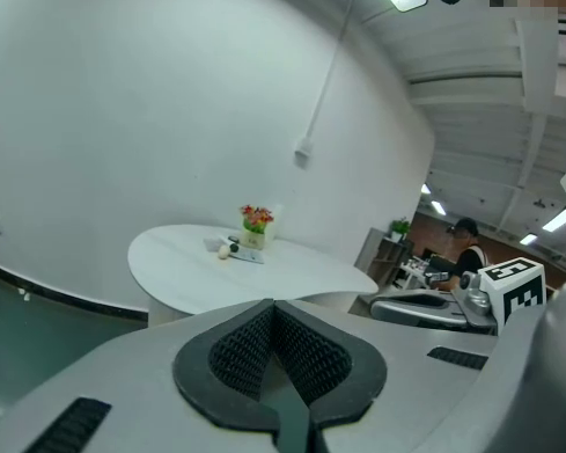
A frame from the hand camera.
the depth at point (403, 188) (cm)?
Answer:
161.8 centimeters
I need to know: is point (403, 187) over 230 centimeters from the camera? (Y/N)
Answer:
N
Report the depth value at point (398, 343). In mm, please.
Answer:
60 millimeters
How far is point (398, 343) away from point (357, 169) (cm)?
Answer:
134.6 centimeters
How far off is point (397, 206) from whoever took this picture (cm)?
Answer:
166.0 centimeters
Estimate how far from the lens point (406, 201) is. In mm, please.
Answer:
1730 millimeters
